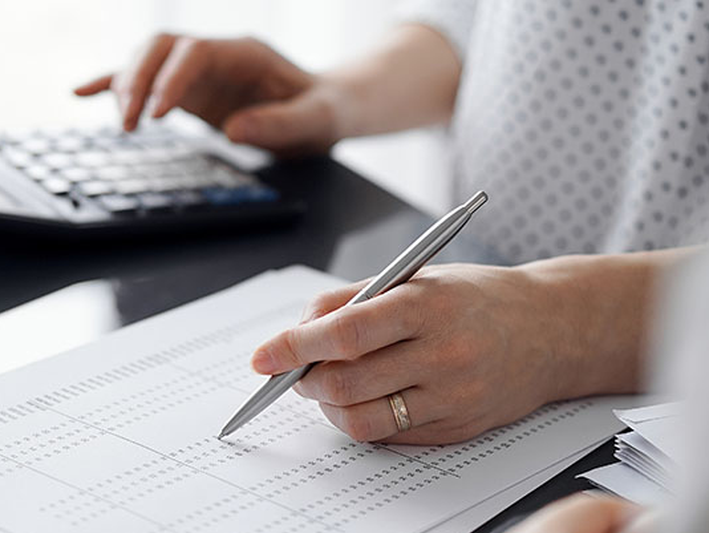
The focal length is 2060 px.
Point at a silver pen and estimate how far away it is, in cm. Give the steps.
Location: (371, 290)
Edges: (218, 437), (485, 192)
Span in the image = √((485 − 218)² + (437 − 192)²) = 362 px
True span ≈ 13.5 cm
Distance from the camera = focal length × true span / span in the image = 2060 × 13.5 / 362 = 76.8 cm
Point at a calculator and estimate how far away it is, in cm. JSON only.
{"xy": [68, 178], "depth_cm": 95.0}
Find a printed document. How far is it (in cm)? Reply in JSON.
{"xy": [174, 487], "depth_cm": 71.2}
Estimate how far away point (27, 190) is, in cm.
93.4
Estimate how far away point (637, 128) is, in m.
1.03
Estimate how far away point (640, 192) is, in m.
1.02
